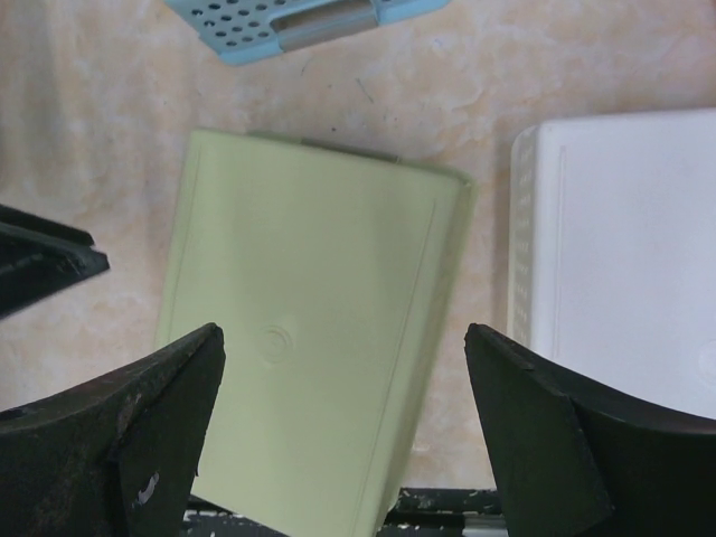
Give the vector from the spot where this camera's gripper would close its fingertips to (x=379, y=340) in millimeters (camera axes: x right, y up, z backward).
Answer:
(18, -23, -129)

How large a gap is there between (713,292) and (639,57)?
0.572 ft

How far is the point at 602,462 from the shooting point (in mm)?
70

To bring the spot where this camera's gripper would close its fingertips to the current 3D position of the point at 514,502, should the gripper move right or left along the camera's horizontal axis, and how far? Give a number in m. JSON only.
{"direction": "right", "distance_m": 0.042}

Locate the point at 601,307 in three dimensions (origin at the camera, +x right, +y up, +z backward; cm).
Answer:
(13.6, -2.0, -24.4)

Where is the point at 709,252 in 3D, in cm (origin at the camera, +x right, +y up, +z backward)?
(18.5, 1.0, -22.8)

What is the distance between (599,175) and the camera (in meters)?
0.239

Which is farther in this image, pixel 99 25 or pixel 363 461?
pixel 99 25

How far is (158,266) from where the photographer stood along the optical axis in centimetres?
41.5

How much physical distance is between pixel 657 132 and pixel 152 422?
0.876 ft

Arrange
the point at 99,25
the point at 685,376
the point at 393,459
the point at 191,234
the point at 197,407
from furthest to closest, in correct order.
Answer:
the point at 99,25
the point at 191,234
the point at 393,459
the point at 685,376
the point at 197,407

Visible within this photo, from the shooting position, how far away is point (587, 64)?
308 millimetres

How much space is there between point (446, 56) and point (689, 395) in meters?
0.275

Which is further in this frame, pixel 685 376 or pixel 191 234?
pixel 191 234

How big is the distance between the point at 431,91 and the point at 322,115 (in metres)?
0.090

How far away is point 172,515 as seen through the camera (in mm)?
105

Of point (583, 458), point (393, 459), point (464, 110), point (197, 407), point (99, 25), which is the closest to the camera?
point (583, 458)

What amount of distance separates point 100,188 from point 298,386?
11.62 inches

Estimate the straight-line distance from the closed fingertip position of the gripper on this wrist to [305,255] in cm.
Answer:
14.4

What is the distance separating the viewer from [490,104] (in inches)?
12.88

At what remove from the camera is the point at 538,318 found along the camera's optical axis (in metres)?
0.252

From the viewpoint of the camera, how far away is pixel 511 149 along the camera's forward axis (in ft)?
1.071

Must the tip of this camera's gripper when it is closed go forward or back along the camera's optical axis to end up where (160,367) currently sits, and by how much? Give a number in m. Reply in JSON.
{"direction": "back", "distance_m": 0.049}

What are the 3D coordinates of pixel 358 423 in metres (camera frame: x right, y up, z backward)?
(0.000, -0.099, -0.287)

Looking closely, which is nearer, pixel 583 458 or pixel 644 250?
pixel 583 458

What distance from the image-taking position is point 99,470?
0.074 meters

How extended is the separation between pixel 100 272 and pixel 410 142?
0.781 feet
